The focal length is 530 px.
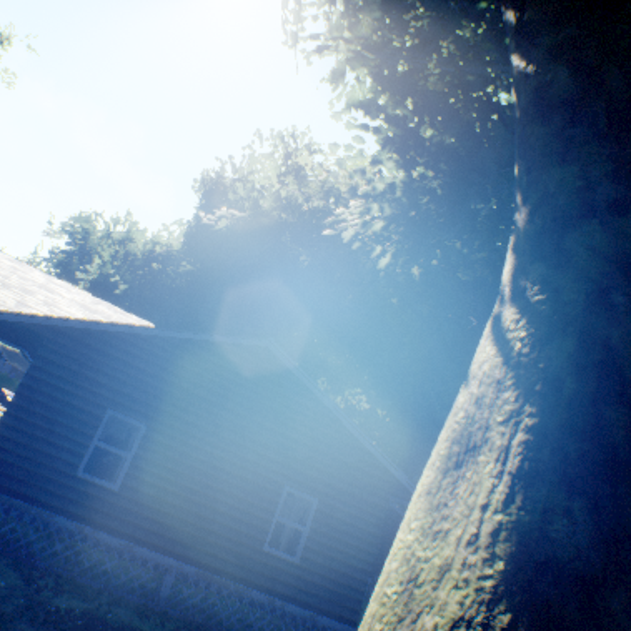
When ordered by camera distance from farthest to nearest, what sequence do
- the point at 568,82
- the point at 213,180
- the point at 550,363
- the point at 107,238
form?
the point at 213,180, the point at 107,238, the point at 568,82, the point at 550,363

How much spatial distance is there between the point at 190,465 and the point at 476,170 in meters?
11.6

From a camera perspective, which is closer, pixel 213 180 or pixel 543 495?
pixel 543 495

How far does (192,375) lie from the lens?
45.1 ft

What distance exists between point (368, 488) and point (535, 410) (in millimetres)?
10317

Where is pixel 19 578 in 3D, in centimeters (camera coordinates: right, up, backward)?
(-590, -515, -1061)

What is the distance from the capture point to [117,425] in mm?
22037

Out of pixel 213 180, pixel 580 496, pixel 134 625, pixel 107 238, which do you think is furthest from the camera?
pixel 213 180

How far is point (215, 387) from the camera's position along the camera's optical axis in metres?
14.0

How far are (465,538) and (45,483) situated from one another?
983 centimetres

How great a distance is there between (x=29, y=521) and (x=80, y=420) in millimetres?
2334

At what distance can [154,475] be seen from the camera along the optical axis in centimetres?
1305

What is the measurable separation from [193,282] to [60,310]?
18520 millimetres

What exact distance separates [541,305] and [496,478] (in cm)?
206

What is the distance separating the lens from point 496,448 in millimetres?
6240

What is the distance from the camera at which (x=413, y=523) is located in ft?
22.1

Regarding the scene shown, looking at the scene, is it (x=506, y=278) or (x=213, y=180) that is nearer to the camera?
(x=506, y=278)

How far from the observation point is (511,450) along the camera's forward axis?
6.00 metres

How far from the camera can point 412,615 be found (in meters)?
5.96

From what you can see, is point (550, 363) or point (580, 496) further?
point (550, 363)

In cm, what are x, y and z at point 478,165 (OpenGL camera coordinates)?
(477, 453, -1609)

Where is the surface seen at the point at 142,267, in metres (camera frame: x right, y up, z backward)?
(-9.51, 2.68, -28.02)

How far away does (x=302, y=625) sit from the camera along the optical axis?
14.4 meters
